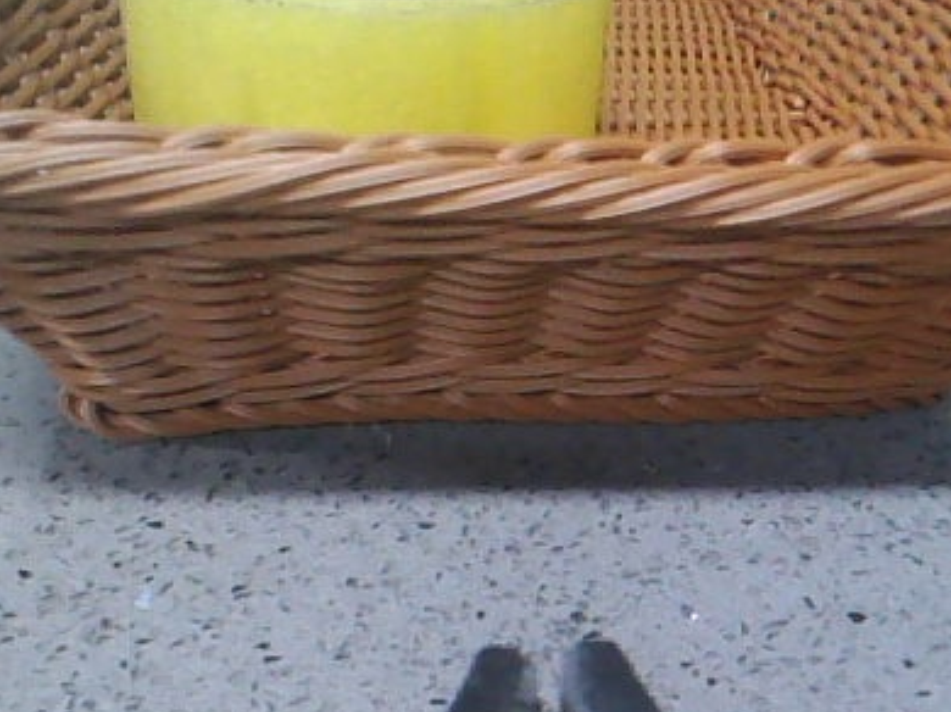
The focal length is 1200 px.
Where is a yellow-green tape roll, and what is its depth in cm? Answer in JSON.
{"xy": [340, 20], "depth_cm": 23.0}
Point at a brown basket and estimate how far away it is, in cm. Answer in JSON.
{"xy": [881, 142], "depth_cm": 18.0}
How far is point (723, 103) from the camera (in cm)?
35.4
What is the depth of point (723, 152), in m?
0.177
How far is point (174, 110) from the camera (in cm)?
24.8
